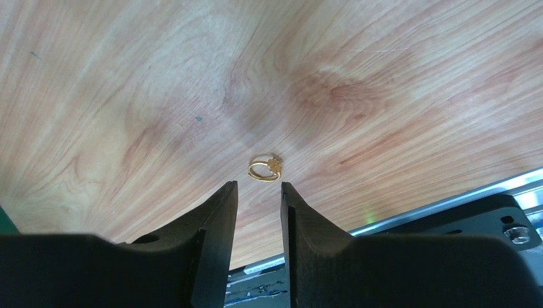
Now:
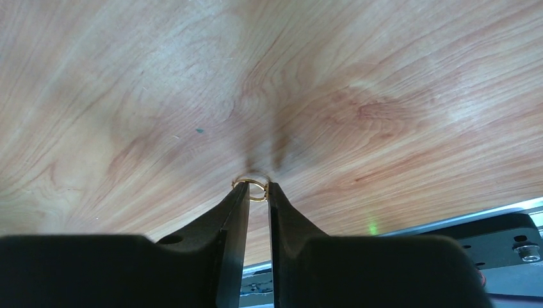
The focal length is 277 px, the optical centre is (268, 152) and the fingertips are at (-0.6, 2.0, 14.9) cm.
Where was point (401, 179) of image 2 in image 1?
[381, 161]
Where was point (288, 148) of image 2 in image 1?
[276, 132]
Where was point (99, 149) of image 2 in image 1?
[115, 140]
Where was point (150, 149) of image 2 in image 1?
[158, 139]
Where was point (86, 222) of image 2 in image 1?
[104, 217]
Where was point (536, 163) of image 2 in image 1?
[502, 138]
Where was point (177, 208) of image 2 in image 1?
[184, 199]
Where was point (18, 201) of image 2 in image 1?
[46, 196]
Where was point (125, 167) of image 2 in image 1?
[138, 157]
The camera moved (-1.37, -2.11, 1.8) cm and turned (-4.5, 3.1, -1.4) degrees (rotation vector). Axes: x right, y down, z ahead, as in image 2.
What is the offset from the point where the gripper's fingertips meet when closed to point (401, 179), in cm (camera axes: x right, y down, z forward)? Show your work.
Match in image 1: (381, 161)
Lens distortion: small
Corrected for the turn = (381, 161) rotated by (4.5, -3.1, 1.4) degrees = (364, 142)
Disparity in x = 364 - 401 = -37 px
Pixels from centre = 364 - 268 = 96 px
Depth = (focal length * move right - pixels from centre * move ahead) / disparity = (277 * (-1.37) - 96 * 1.8) / (-37) = (-379.49 - 172.8) / (-37) = -552.29 / (-37) = 14.9 cm
Right of the camera = (x - centre x) * depth / focal length = (401 - 268) * 14.9 / 277 = 7.2 cm
Down from the camera = (y - centre y) * depth / focal length = (179 - 152) * 14.9 / 277 = 1.5 cm
Offset = (right, down, depth) - fingertips = (7.2, 1.5, 14.9) - (-0.6, 2.0, 14.9) = (7.8, -0.5, 0.0) cm
Between the fingers? no
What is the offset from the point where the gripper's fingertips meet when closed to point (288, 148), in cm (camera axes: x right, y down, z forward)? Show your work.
Match in image 1: (276, 132)
Lens distortion: small
Corrected for the turn = (276, 132) rotated by (4.5, -3.1, 1.4) degrees = (262, 110)
Disparity in y = 110 - 148 = -38 px
Pixels from centre = 110 - 152 = -42 px
Depth = (focal length * move down - pixels from centre * move ahead) / disparity = (277 * (-2.11) - (-42) * 1.8) / (-38) = (-584.47 - (-75.6)) / (-38) = -508.87 / (-38) = 13.4 cm
Right of the camera = (x - centre x) * depth / focal length = (288 - 268) * 13.4 / 277 = 1.0 cm
Down from the camera = (y - centre y) * depth / focal length = (148 - 152) * 13.4 / 277 = -0.2 cm
Offset = (right, down, depth) - fingertips = (1.0, -0.2, 13.4) - (-0.6, 2.0, 14.9) = (1.6, -2.2, -1.5) cm
Between the fingers? no
